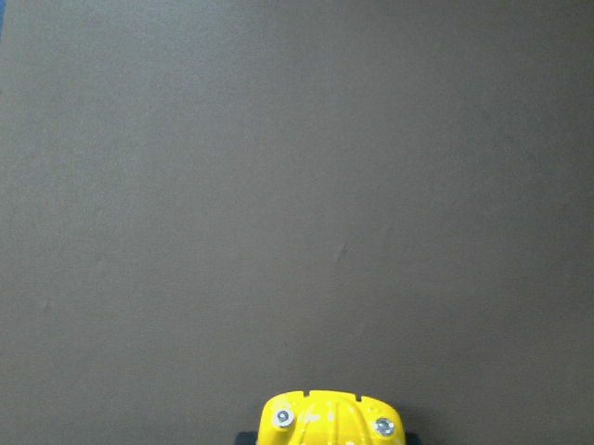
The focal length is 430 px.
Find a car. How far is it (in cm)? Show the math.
Location: (298, 417)
Edges: (261, 417), (399, 417)
Span in pixels = 399 - 261 = 138 px
Real span ≈ 4.4 cm
Depth = focal length * real span / span in pixels = 430 * 4.4 / 138 = 13.7 cm
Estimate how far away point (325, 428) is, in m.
0.132
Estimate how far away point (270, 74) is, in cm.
19.0
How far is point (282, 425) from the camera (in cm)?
13.3
